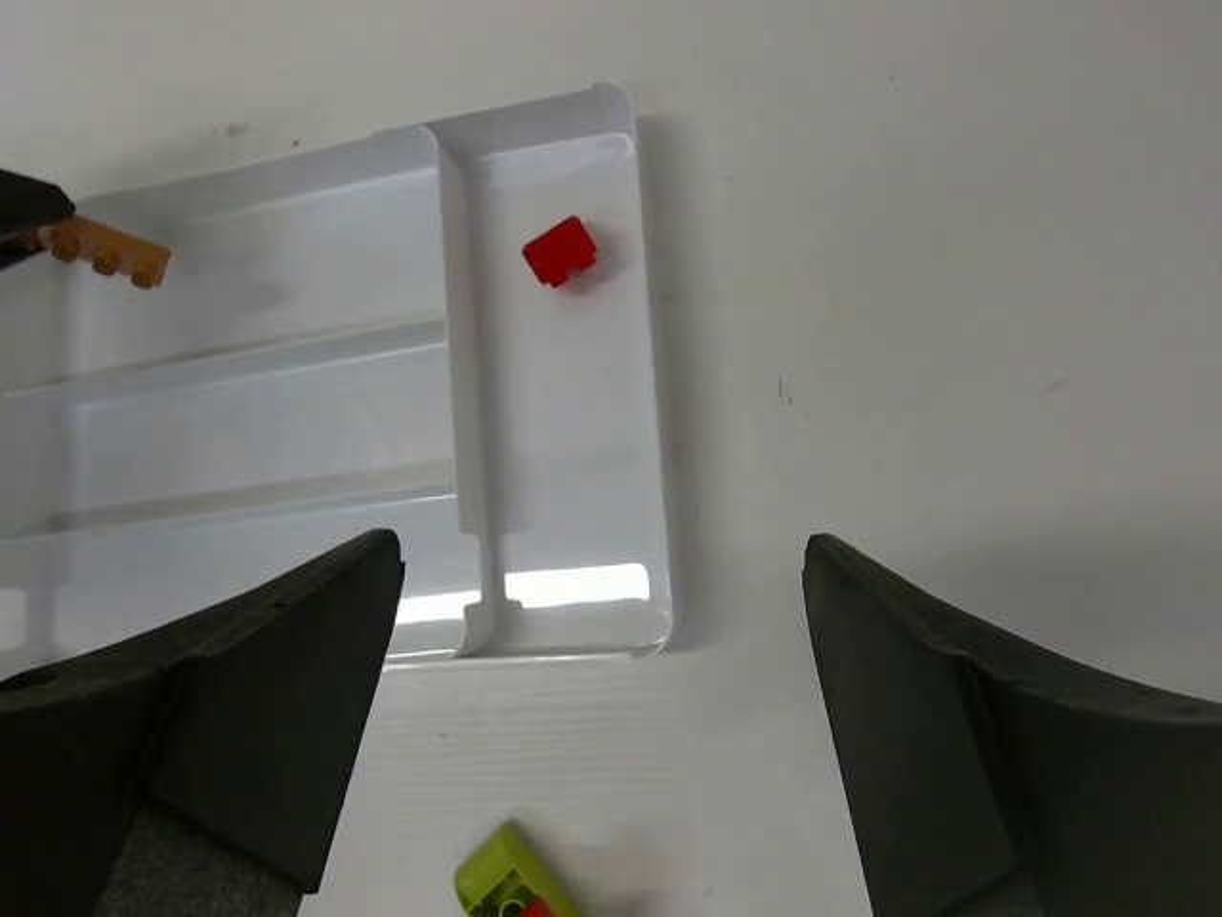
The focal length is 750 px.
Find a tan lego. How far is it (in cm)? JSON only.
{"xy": [117, 253], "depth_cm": 34.3}
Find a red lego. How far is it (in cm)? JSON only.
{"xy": [566, 249], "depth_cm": 35.4}
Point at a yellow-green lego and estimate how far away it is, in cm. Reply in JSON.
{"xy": [503, 877], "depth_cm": 32.5}
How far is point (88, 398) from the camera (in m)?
0.424
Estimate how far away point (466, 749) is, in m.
0.357
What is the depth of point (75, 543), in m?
0.412
